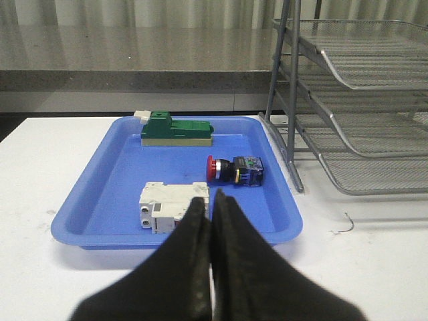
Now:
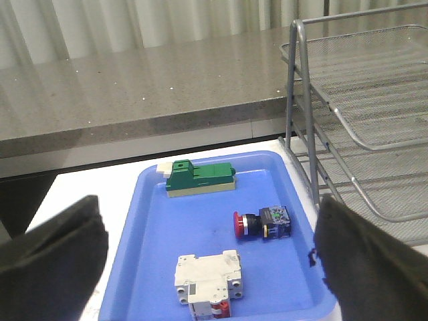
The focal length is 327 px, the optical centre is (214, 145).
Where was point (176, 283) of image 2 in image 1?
[140, 202]
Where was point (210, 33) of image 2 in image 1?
[204, 22]
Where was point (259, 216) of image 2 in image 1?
[233, 163]
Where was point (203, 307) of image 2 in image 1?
[166, 224]
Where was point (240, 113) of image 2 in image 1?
[225, 81]
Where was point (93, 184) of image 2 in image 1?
[64, 129]
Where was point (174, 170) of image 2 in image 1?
[152, 117]
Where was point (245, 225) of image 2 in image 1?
[218, 169]
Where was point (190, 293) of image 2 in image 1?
[154, 210]
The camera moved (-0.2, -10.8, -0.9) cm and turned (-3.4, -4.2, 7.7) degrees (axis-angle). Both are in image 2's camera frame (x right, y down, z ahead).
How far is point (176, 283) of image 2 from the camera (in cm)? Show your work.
Same point in image 1: (140, 202)
Lens distortion: small
With the camera's turn undone = (140, 202) rotated by (3.4, 4.2, -7.7) degrees = (172, 189)
Shift in y = 189 − 283 = -94 px
Pixels from centre = 189 − 145 = 44 px
Depth = (focal length × move down − pixels from centre × move ahead) ÷ shift = (327 × (-10.8) − 44 × (-0.9)) ÷ (-94) = (-3531.6 − (-39.6)) ÷ (-94) = -3492 ÷ (-94) = 37.1 cm
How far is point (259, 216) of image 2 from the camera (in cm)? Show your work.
Same point in image 1: (233, 163)
Lens distortion: small
With the camera's turn undone = (233, 163) rotated by (3.4, 4.2, -7.7) degrees = (258, 139)
Shift in y = 139 − 216 = -77 px
Pixels from centre = 139 − 145 = -6 px
Depth = (focal length × move down − pixels from centre × move ahead) ÷ shift = (327 × (-10.8) − (-6) × (-0.9)) ÷ (-77) = (-3531.6 − 5.4) ÷ (-77) = -3537 ÷ (-77) = 45.9 cm
